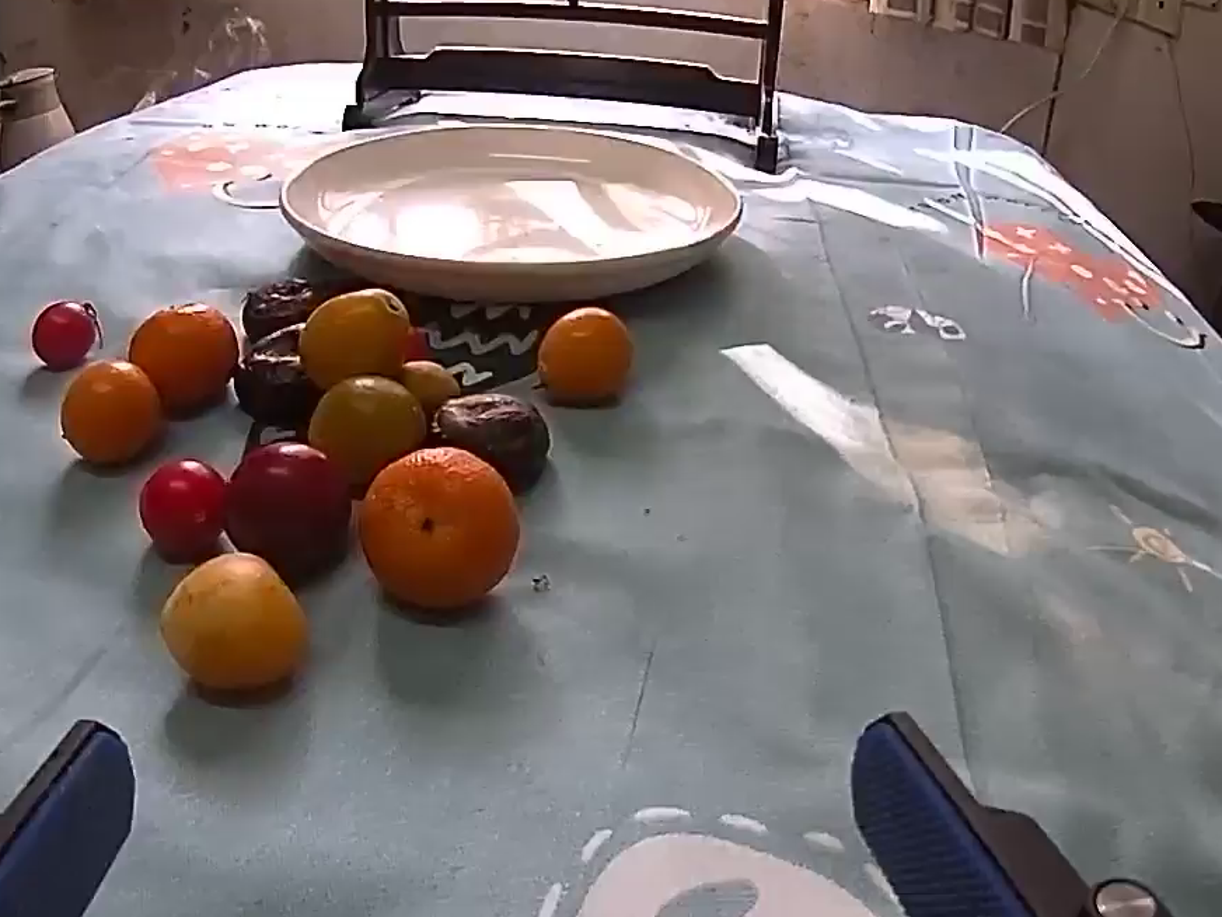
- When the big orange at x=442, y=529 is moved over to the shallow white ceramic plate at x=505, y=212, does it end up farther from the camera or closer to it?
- farther
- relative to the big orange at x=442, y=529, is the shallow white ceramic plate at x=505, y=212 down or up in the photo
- up
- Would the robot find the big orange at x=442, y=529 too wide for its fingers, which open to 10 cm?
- nope
